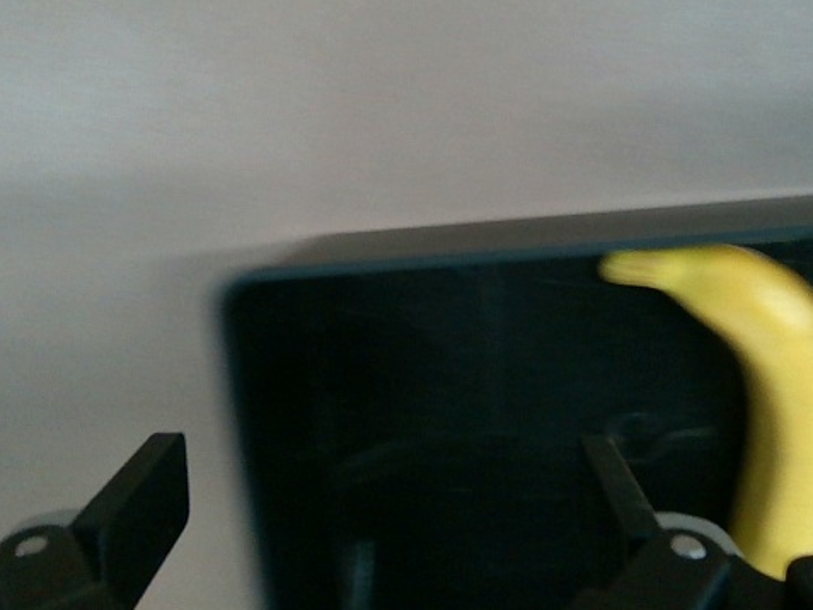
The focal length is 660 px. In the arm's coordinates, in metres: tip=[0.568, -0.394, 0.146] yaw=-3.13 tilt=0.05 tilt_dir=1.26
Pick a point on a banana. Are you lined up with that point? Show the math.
Banana: at (798, 491)
Where the gripper would land: (406, 312)
Error right in the picture ~ 0.166 m
Error up in the picture ~ -0.070 m
Picture right, in the arm's axes = (cos(yaw), sin(yaw)) = (cos(-3.13), sin(-3.13)) = (-1.000, -0.012)
Picture up, in the arm's axes = (-sin(yaw), cos(yaw)) = (0.012, -1.000)
Move = error right * picture right + error up * picture up = 0.166 * (-1.000, -0.012) + (-0.070) * (0.012, -1.000) = (-0.167, 0.068) m
Goal = tip + move = (0.568, -0.394) + (-0.167, 0.068) = (0.401, -0.326) m
Distance to move = sqrt((-0.167)**2 + 0.068**2) = 0.180 m
Lined up (within 0.02 m)? 0.180 >= 0.02, so no
